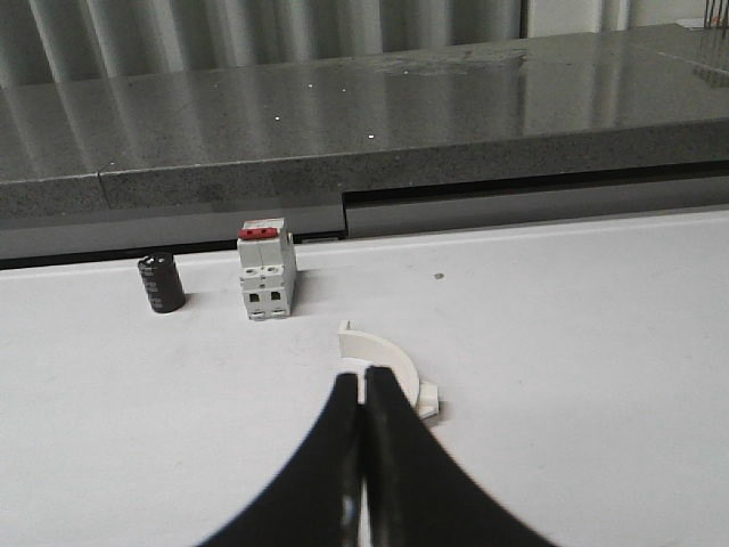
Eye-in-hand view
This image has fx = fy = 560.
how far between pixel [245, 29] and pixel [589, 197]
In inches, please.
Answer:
roughly 29.8 inches
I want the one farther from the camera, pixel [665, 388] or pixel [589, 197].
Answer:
That would be pixel [589, 197].
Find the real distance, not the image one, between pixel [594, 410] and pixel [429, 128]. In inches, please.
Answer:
~13.0 inches
